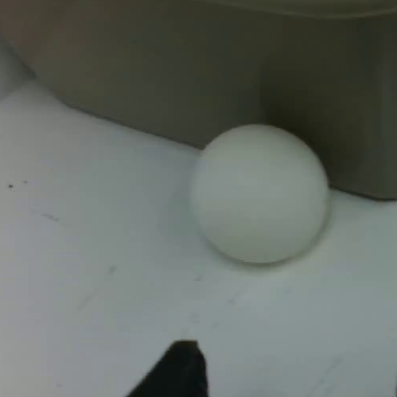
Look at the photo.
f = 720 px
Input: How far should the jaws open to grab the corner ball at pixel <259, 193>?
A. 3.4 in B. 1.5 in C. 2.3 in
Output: B. 1.5 in
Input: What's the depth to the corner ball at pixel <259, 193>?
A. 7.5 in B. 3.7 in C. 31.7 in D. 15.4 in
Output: A. 7.5 in
